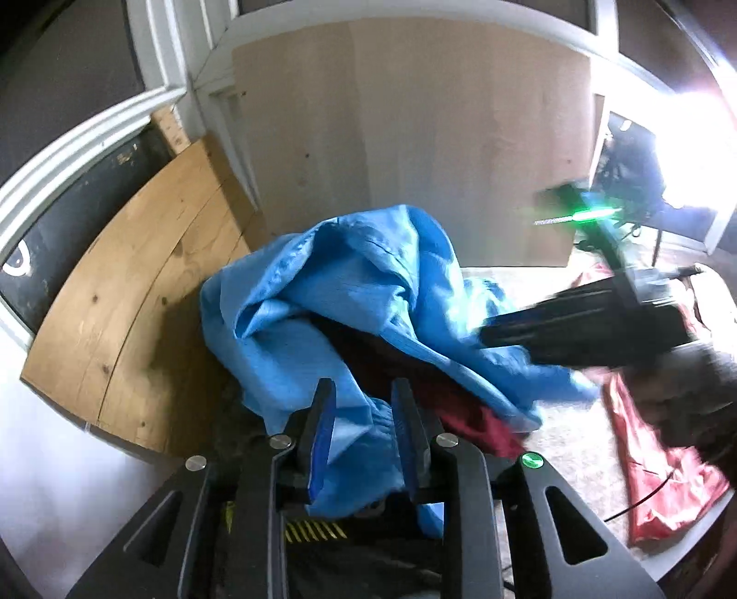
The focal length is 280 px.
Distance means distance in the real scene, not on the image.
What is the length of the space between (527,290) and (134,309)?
0.581 metres

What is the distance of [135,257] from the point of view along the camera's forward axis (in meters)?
0.241

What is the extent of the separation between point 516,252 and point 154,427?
620 mm

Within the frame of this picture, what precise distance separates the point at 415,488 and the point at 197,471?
6.1 centimetres

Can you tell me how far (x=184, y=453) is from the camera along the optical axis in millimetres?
268

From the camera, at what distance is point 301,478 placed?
0.066 meters

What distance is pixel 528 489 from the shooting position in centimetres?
5.4

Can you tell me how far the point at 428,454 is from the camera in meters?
0.072

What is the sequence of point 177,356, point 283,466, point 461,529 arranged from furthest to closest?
point 177,356
point 283,466
point 461,529

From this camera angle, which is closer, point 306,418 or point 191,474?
point 191,474

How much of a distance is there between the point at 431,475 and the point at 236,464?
5.6cm

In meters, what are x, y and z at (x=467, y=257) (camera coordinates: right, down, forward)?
(0.184, -0.095, 0.487)

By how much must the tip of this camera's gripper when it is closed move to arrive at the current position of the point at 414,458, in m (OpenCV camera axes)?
(0.014, 0.007, -0.059)

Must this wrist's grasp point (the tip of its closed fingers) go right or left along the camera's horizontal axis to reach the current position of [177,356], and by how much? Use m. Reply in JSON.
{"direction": "left", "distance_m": 0.247}

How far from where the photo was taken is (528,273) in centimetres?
46.0

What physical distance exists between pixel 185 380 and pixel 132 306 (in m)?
0.124

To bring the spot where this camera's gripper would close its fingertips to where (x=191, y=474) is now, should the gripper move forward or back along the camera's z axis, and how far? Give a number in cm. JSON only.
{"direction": "back", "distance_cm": 7.3}

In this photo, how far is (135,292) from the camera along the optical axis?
245mm

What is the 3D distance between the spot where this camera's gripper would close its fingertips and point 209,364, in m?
0.330

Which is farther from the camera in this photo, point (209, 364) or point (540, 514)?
point (209, 364)

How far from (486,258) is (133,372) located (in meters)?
0.568

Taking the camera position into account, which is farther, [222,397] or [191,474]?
[222,397]

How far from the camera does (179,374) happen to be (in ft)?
1.000

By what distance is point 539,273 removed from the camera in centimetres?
45.8

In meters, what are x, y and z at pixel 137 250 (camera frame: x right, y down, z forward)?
(-0.265, -0.068, 0.243)

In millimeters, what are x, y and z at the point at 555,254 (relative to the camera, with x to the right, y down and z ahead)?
(365, -108, 452)

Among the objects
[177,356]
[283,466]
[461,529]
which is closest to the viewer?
[461,529]
